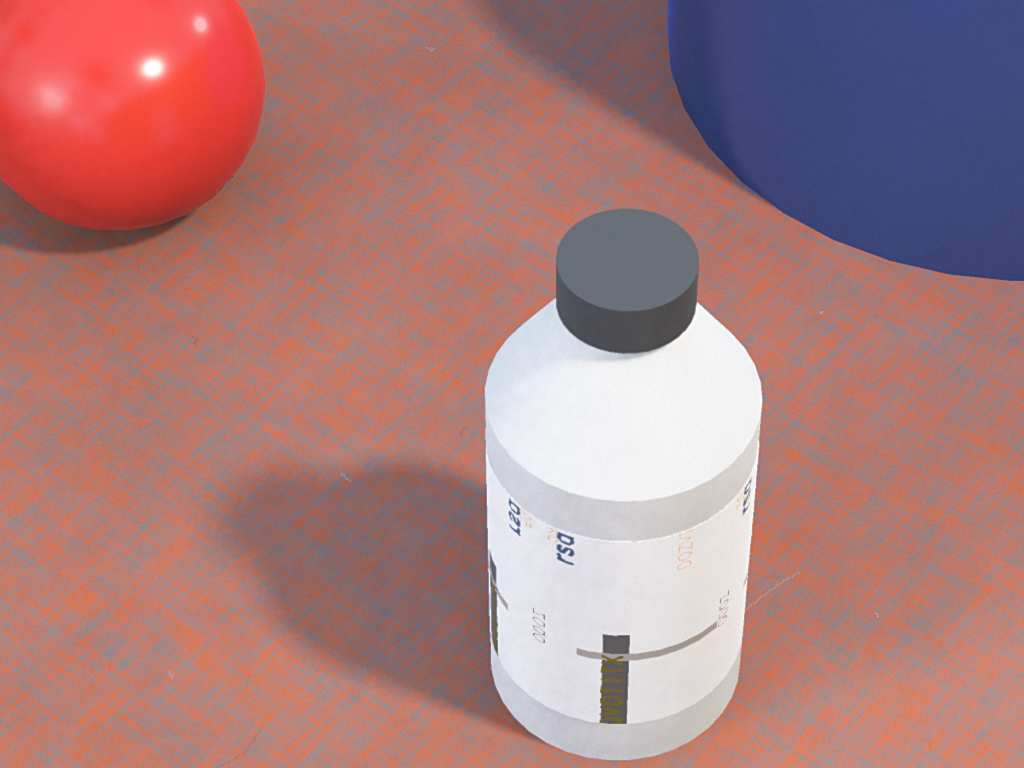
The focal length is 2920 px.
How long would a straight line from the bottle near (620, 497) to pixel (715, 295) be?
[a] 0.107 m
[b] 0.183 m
[b]
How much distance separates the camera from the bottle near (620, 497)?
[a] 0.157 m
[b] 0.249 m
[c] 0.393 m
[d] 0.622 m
[d]
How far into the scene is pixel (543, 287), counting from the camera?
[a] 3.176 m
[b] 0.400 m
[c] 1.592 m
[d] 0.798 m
[d]
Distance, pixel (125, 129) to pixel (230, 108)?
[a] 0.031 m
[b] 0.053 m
[a]
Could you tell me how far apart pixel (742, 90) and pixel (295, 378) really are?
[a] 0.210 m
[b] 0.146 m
[b]
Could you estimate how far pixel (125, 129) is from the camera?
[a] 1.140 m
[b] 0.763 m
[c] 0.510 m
[b]
